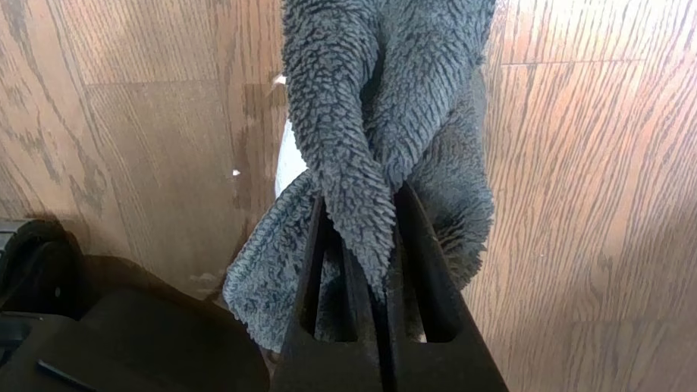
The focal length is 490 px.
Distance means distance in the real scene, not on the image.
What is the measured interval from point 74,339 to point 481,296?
17.07 inches

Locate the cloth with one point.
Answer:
(384,83)

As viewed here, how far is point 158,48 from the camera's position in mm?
438

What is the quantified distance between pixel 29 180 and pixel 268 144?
0.848 feet

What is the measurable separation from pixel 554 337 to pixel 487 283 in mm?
135

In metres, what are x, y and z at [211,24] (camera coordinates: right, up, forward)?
(-0.121, 0.151, 0.431)

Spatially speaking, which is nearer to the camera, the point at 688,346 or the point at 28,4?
the point at 28,4

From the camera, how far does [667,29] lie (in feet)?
1.483

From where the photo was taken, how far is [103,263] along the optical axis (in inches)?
21.68

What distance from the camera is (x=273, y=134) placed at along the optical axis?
482mm

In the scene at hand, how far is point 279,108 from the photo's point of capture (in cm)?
46.9

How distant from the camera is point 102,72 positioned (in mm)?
447

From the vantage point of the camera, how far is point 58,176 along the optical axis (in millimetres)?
496

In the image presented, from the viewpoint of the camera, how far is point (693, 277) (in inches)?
23.24

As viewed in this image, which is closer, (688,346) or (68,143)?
(68,143)

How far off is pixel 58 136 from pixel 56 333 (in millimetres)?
204

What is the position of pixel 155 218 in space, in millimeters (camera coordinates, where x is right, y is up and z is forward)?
(-210, -25, 523)
